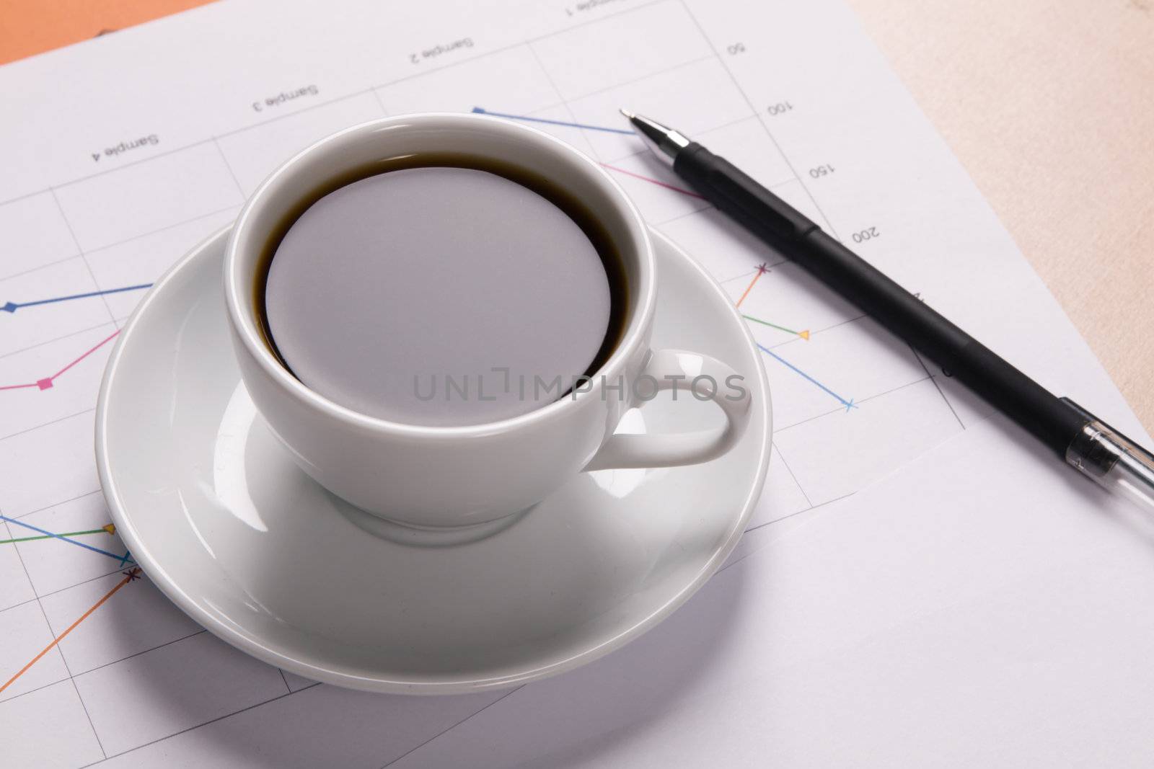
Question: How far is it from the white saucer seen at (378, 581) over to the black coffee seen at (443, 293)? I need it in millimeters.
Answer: 61 mm

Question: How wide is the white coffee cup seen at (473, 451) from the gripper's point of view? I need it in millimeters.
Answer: 77 mm

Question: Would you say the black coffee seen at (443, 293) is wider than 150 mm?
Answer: nope

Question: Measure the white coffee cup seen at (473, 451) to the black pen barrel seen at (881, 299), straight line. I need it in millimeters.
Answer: 137 mm

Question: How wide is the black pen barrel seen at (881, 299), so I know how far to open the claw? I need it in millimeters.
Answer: 9 mm

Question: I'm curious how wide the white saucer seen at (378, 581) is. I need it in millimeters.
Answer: 127 mm

